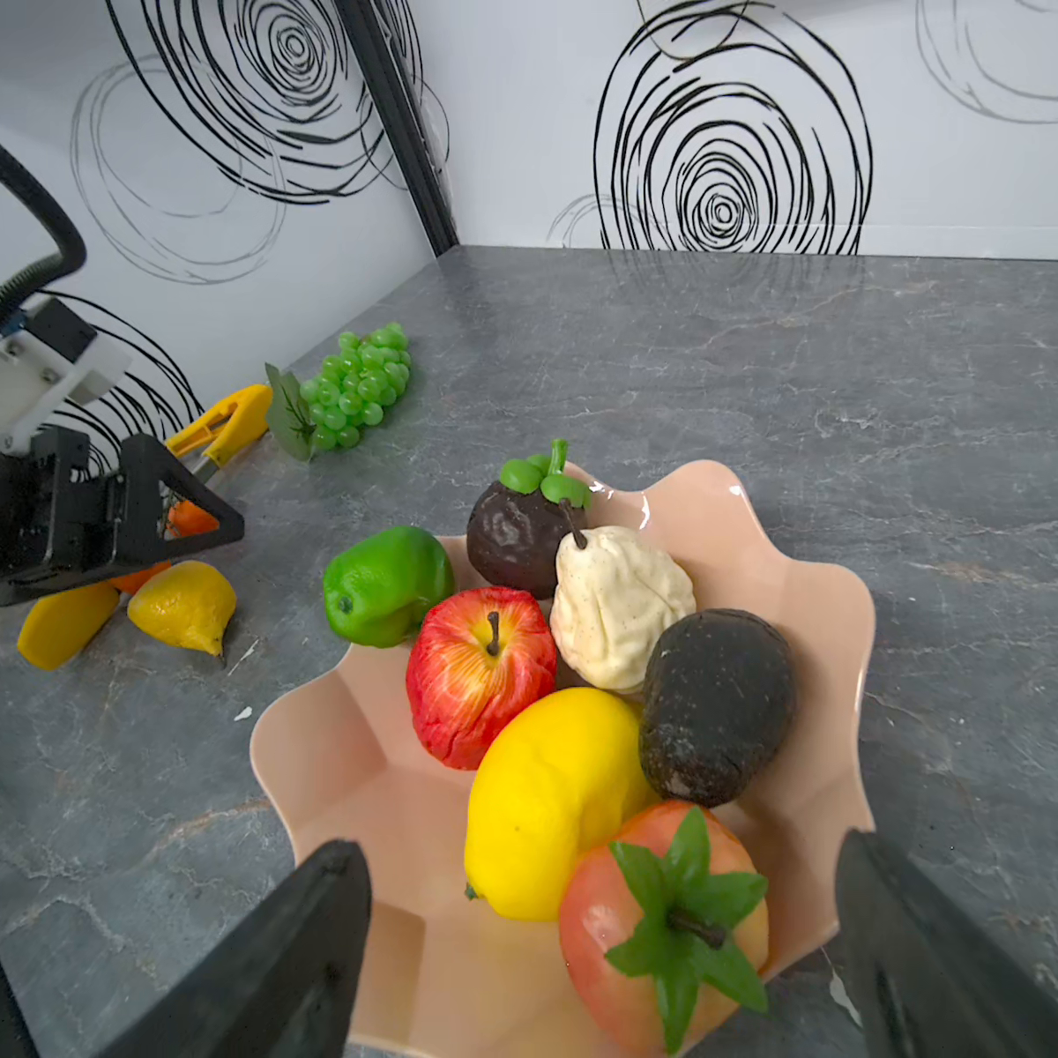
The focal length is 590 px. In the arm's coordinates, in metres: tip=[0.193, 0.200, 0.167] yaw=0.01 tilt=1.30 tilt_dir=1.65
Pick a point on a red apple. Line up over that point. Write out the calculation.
Red apple: pixel (480, 666)
Spot straight below the gripper: (665, 977)
Gap right in the picture ≈ -0.067 m
Gap up in the picture ≈ 0.104 m
Picture right, in the arm's axes = (cos(yaw), sin(yaw)) = (cos(0.01), sin(0.01)) = (1.000, 0.010)
Picture up, in the arm's axes = (-sin(yaw), cos(yaw)) = (-0.010, 1.000)
Move = gap right · picture right + gap up · picture up = -0.067 · (1.000, 0.010) + 0.104 · (-0.010, 1.000) = (-0.068, 0.103) m
Target = tip + move = (0.193, 0.200) + (-0.068, 0.103) = (0.125, 0.303) m
Length of the move = √((-0.068)² + 0.103²) = 0.123 m
Lined up to begin with (within 0.02 m)? 0.123 ≥ 0.02, so no
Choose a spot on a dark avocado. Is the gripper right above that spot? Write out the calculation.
Dark avocado: pixel (721, 674)
Spot straight below the gripper: (665, 977)
Gap right in the picture ≈ 0.026 m
Gap up in the picture ≈ 0.081 m
Picture right, in the arm's axes = (cos(yaw), sin(yaw)) = (cos(0.01), sin(0.01)) = (1.000, 0.010)
Picture up, in the arm's axes = (-sin(yaw), cos(yaw)) = (-0.010, 1.000)
Move = gap right · picture right + gap up · picture up = 0.026 · (1.000, 0.010) + 0.081 · (-0.010, 1.000) = (0.025, 0.081) m
Target = tip + move = (0.193, 0.200) + (0.025, 0.081) = (0.218, 0.281) m
Length of the move = √(0.025² + 0.081²) = 0.085 m
Lined up (within 0.02 m)? 0.085 ≥ 0.02, so no
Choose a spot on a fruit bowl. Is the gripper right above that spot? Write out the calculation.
Fruit bowl: pixel (463, 975)
Spot straight below the gripper: (665, 977)
Gap right in the picture ≈ -0.076 m
Gap up in the picture ≈ 0.017 m
Picture right, in the arm's axes = (cos(yaw), sin(yaw)) = (cos(0.01), sin(0.01)) = (1.000, 0.010)
Picture up, in the arm's axes = (-sin(yaw), cos(yaw)) = (-0.010, 1.000)
Move = gap right · picture right + gap up · picture up = -0.076 · (1.000, 0.010) + 0.017 · (-0.010, 1.000) = (-0.076, 0.016) m
Target = tip + move = (0.193, 0.200) + (-0.076, 0.016) = (0.117, 0.216) m
Length of the move = √((-0.076)² + 0.016²) = 0.078 m
Lined up (within 0.02 m)? 0.078 ≥ 0.02, so no
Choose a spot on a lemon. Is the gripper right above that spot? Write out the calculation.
Lemon: pixel (181, 607)
Spot straight below the gripper: (665, 977)
Gap right in the picture ≈ -0.292 m
Gap up in the picture ≈ 0.206 m
Picture right, in the arm's axes = (cos(yaw), sin(yaw)) = (cos(0.01), sin(0.01)) = (1.000, 0.010)
Picture up, in the arm's axes = (-sin(yaw), cos(yaw)) = (-0.010, 1.000)
Move = gap right · picture right + gap up · picture up = -0.292 · (1.000, 0.010) + 0.206 · (-0.010, 1.000) = (-0.294, 0.203) m
Target = tip + move = (0.193, 0.200) + (-0.294, 0.203) = (-0.101, 0.403) m
Length of the move = √((-0.294)² + 0.203²) = 0.357 m
Lined up (within 0.02 m)? 0.357 ≥ 0.02, so no
